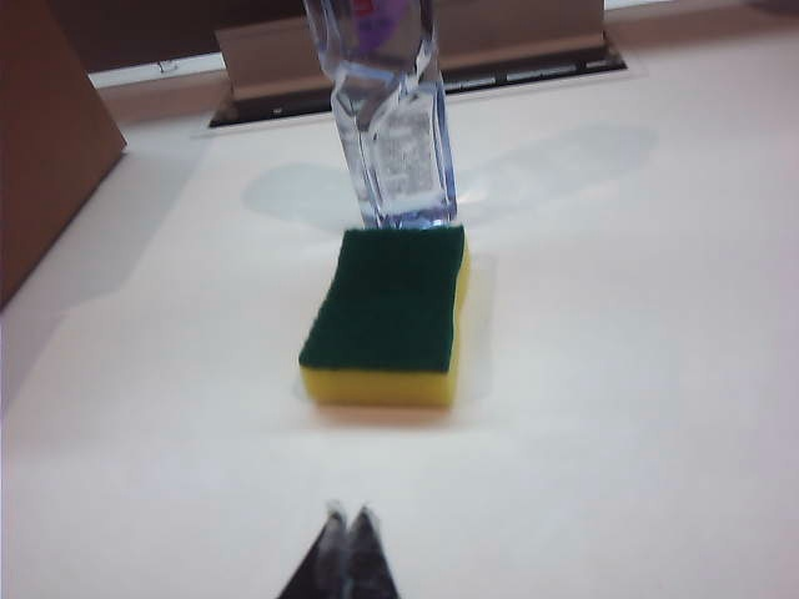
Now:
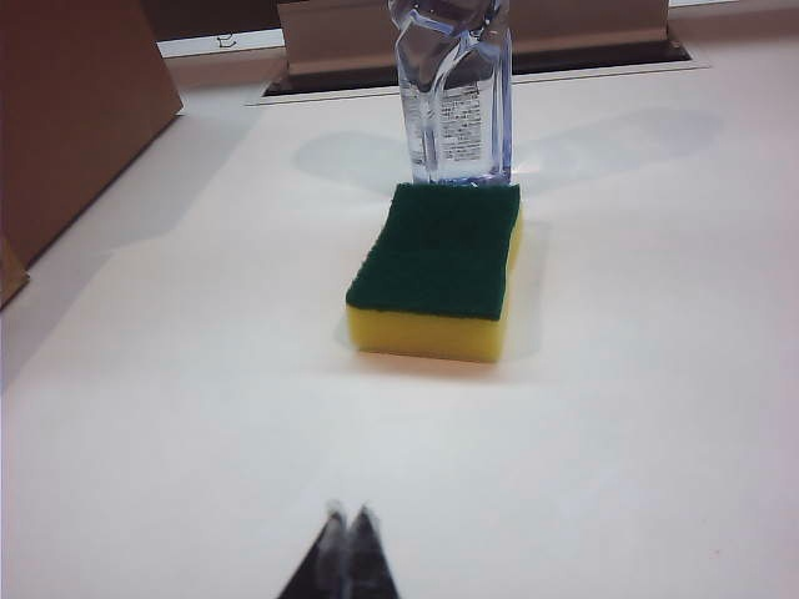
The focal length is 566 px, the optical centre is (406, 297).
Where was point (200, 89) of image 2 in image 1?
[143, 122]
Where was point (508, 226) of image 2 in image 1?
[454, 272]
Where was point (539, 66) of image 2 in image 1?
[479, 82]
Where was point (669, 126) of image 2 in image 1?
[606, 143]
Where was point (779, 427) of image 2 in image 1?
[713, 457]
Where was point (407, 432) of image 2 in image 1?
[368, 489]
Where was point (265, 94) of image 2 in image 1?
[210, 124]
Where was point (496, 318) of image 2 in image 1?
[445, 370]
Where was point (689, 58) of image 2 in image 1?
[625, 66]
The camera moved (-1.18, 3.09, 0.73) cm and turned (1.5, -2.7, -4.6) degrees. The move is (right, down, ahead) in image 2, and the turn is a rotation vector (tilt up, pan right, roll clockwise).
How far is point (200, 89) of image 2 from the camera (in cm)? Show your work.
Same point in image 1: (143, 122)
Lens distortion: small
Corrected for the turn = (143, 122) rotated by (-1.5, 2.7, 4.6) degrees = (190, 123)
Disparity in y = 123 − 89 = 34 px
Pixels from centre = 123 − 297 = -174 px
Depth = (focal length × move down − pixels from centre × move ahead) ÷ disparity = (566 × 3.09 − (-174) × 0.73) ÷ 34 = (1748.94 − (-127.02)) ÷ 34 = 1875.96 ÷ 34 = 55.2 cm
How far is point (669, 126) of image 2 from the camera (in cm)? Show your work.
Same point in image 1: (606, 143)
Lens distortion: small
Corrected for the turn = (606, 143) rotated by (-1.5, 2.7, 4.6) degrees = (646, 174)
Disparity in y = 174 − 126 = 48 px
Pixels from centre = 174 − 297 = -123 px
Depth = (focal length × move down − pixels from centre × move ahead) ÷ disparity = (566 × 3.09 − (-123) × 0.73) ÷ 48 = (1748.94 − (-89.79)) ÷ 48 = 1838.73 ÷ 48 = 38.3 cm
